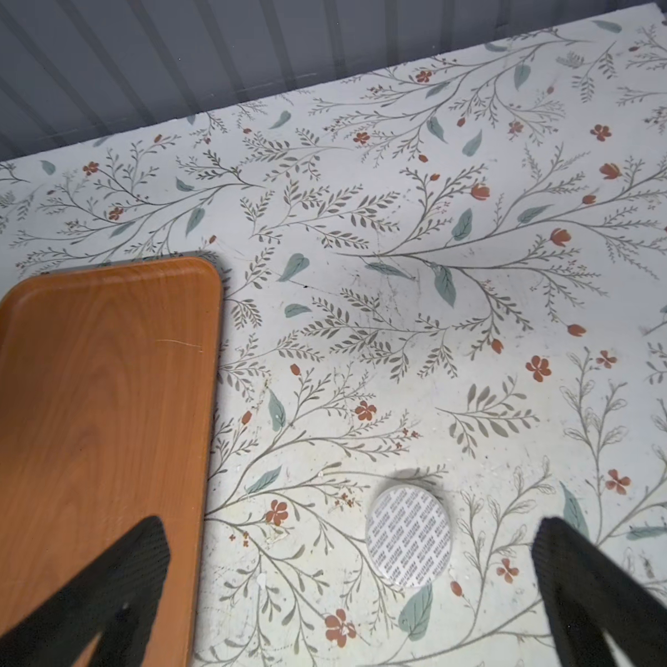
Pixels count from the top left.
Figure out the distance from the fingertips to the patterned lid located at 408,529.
~15.9 cm

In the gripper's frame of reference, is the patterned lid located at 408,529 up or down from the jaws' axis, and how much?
down: 12.3 cm

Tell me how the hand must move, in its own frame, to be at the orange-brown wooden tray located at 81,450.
left: 21.6 cm, down: 12.2 cm, forward: 15.7 cm

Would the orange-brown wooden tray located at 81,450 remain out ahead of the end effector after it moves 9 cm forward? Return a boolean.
true

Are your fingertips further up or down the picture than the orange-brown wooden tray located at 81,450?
down

